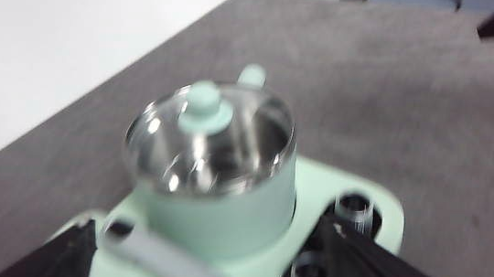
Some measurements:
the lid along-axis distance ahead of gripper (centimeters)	24.7
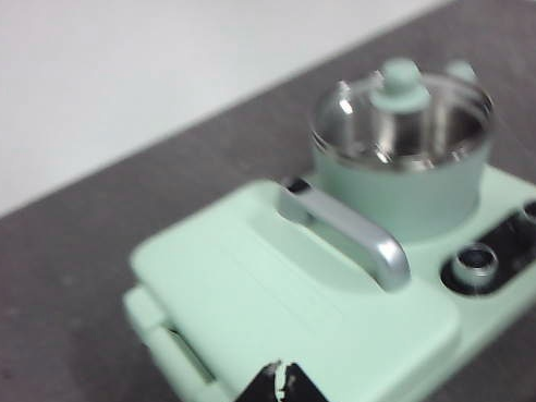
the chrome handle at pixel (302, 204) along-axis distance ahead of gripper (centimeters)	28.8
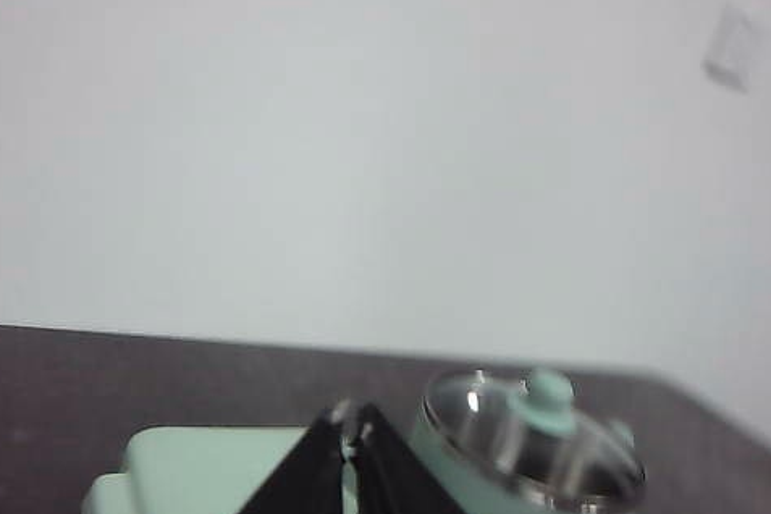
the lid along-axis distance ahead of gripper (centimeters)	32.3
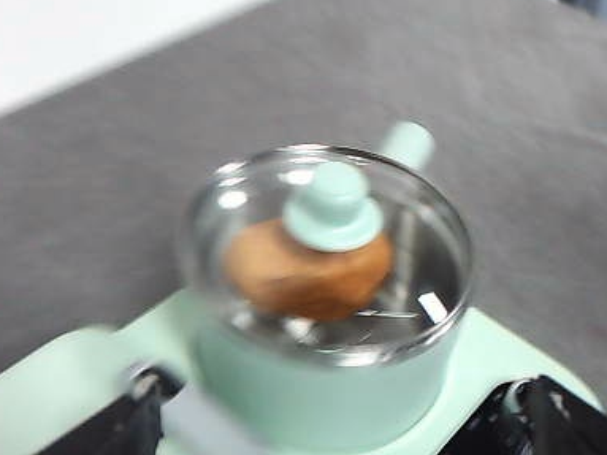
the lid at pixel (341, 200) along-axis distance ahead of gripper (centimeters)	23.2
